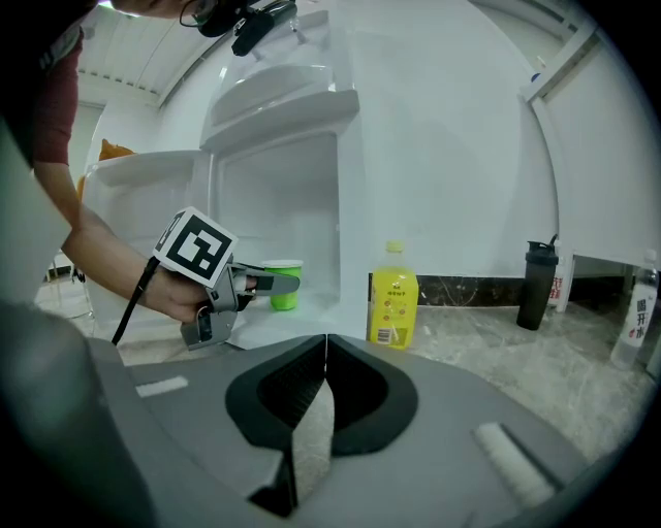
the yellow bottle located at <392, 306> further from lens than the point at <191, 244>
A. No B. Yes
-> B.
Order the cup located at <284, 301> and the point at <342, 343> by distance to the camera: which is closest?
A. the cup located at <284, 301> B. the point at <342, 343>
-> B.
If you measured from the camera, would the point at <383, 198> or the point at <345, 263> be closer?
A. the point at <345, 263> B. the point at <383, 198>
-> A.
